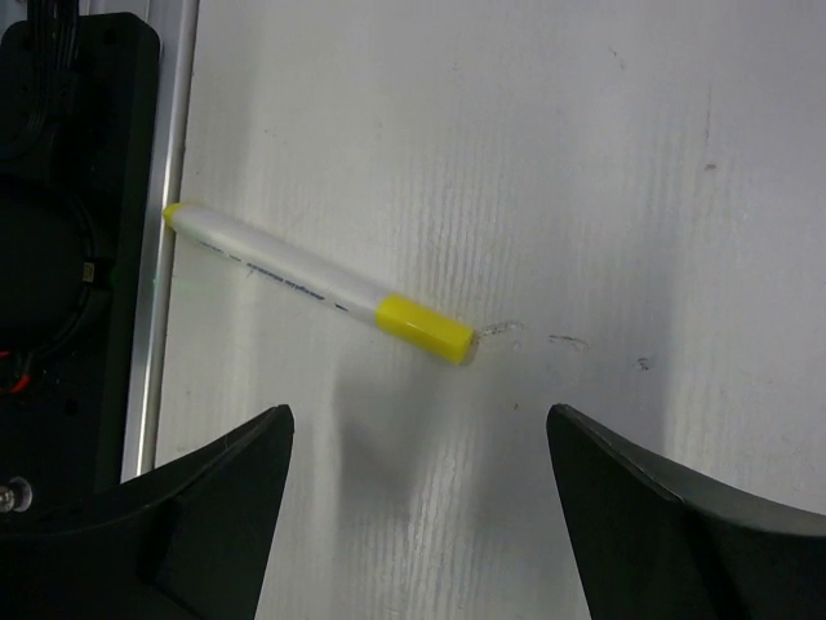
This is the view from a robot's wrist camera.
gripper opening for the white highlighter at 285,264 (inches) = 0.5
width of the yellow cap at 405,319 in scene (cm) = 1.2
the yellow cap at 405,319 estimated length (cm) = 3.2
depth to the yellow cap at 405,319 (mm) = 160
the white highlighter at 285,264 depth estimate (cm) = 17.8
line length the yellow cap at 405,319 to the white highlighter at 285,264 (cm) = 5.0
